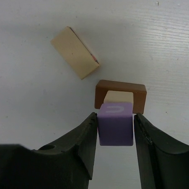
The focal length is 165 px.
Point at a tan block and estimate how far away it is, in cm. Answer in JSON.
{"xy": [74, 52], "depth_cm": 19.6}
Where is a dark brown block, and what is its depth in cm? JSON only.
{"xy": [139, 100], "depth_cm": 19.1}
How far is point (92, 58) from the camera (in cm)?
19.8
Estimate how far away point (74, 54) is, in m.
0.197
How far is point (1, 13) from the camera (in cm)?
20.3
